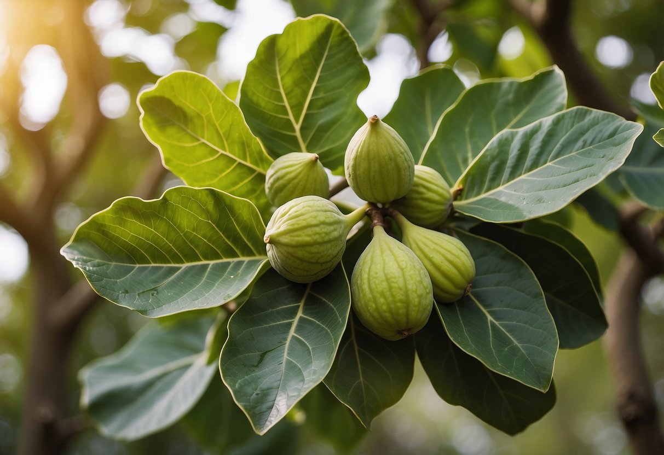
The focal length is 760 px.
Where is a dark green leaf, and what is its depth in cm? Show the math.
Pixel: (171, 250)
Edge pixels: (68, 258), (263, 242)
Size in pixels = √((263 − 68)² + (258 − 242)²) = 196 px
Real size ≈ 10.3 cm
Distance = focal length × real size ÷ size in pixels = 760 × 10.3 ÷ 196 = 39.9 cm
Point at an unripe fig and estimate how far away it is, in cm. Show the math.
Pixel: (390, 289)
Edge pixels: (377, 226), (402, 337)
Size in pixels = √((402 − 377)² + (337 − 226)²) = 114 px
Real size ≈ 5.7 cm
Distance = focal length × real size ÷ size in pixels = 760 × 5.7 ÷ 114 = 38.0 cm
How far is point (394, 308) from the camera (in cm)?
37.6
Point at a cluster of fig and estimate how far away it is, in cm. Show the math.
Pixel: (386, 258)
Edge pixels: (280, 157), (455, 301)
Size in pixels = √((455 − 280)² + (301 − 157)²) = 227 px
Real size ≈ 11.7 cm
Distance = focal length × real size ÷ size in pixels = 760 × 11.7 ÷ 227 = 39.2 cm
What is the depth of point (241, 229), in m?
0.413
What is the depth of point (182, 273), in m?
0.407
